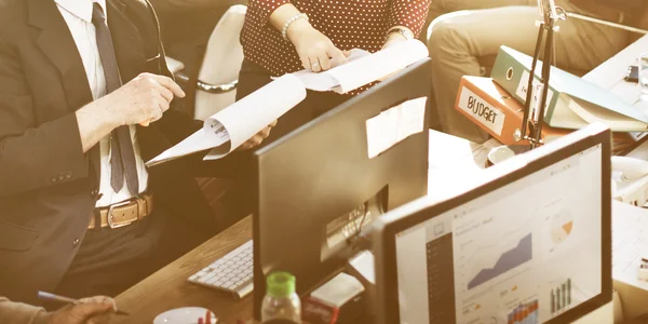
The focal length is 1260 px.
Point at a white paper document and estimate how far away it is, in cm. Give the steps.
Location: (239, 121)
Edge pixels: (147, 165), (302, 84)
Size in pixels = sqrt((302 - 147)^2 + (165 - 84)^2) = 175 px
Physical size ≈ 29.5 cm
Distance from the camera = focal length * physical size / size in pixels = 1260 * 29.5 / 175 = 212.4 cm
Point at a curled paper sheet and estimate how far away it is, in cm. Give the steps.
Location: (364, 67)
Edge pixels: (305, 85), (427, 49)
Size in pixels = sqrt((427 - 305)^2 + (85 - 49)^2) = 127 px
Physical size ≈ 23.2 cm
Distance from the camera = focal length * physical size / size in pixels = 1260 * 23.2 / 127 = 230.2 cm
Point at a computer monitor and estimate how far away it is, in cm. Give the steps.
Location: (335, 185)
Edge pixels: (255, 316), (428, 59)
Size in pixels = sqrt((428 - 255)^2 + (316 - 59)^2) = 310 px
Physical size ≈ 46.1 cm
Distance from the camera = focal length * physical size / size in pixels = 1260 * 46.1 / 310 = 187.4 cm
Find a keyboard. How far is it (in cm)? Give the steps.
Location: (229, 272)
Edge pixels: (190, 282), (252, 262)
Size in pixels = sqrt((252 - 190)^2 + (282 - 262)^2) = 65 px
Physical size ≈ 10.8 cm
Distance from the camera = focal length * physical size / size in pixels = 1260 * 10.8 / 65 = 209.4 cm
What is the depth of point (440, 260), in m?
1.704
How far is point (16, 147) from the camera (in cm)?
219.0
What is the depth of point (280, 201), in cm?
179.1
